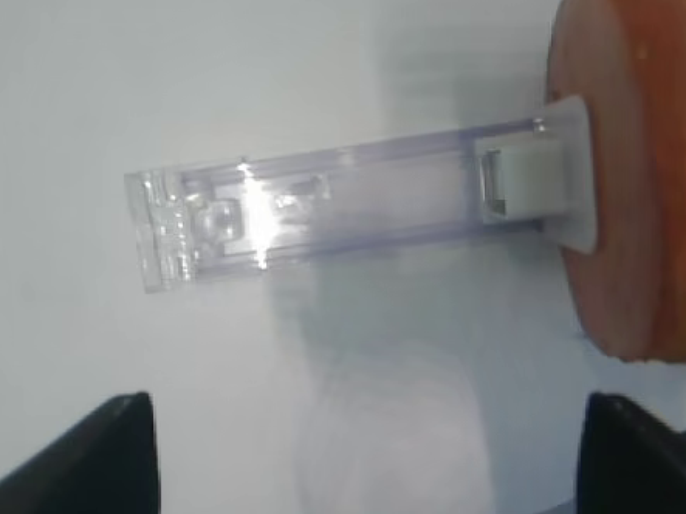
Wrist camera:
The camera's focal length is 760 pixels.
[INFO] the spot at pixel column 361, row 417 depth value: 24.9 centimetres
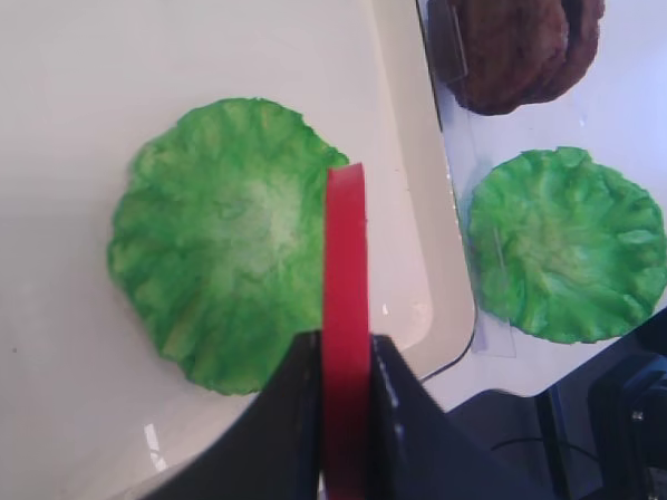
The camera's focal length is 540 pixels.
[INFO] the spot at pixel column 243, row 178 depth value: 23.2 centimetres
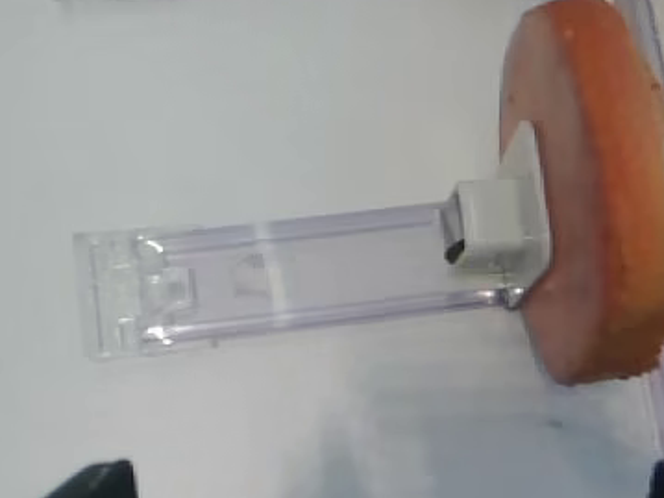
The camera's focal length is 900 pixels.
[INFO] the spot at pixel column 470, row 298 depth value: 27.2 centimetres
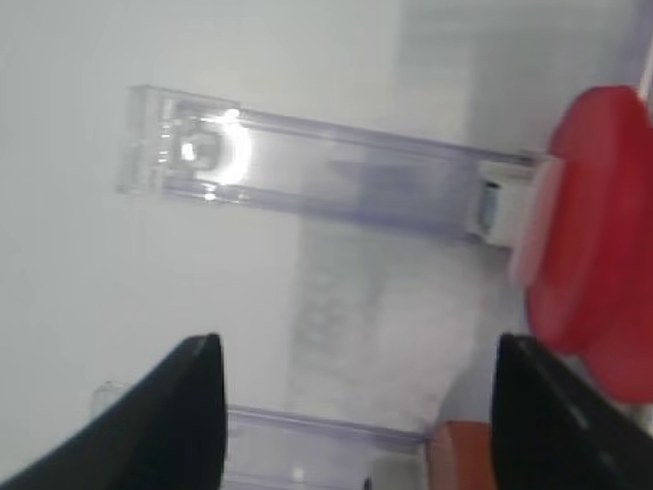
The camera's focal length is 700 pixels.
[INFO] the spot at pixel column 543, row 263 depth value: 20.8 centimetres
